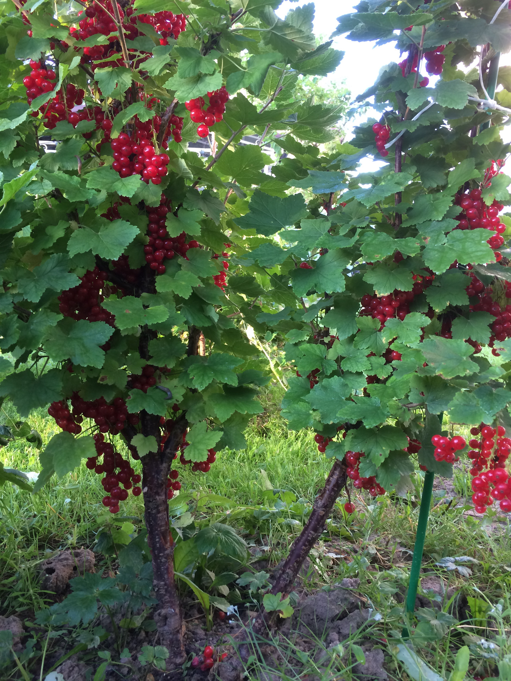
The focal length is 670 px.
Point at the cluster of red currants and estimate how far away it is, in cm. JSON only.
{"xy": [93, 412], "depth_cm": 67.8}
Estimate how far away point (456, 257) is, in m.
0.569
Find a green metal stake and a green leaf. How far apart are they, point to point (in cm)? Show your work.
Green metal stake: pixel (419, 545), depth ≈ 74.6 cm
Green leaf: pixel (272, 212), depth ≈ 69.6 cm
Offset across the image ≈ 39.8 cm
Depth offset = 74.6 − 69.6 = 5.0 cm
Straight-line distance = √(offset across the image² + depth offset²) = √(39.8² + 5.0²) = 40.1 cm
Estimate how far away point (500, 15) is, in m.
0.613
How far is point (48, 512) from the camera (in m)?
0.999
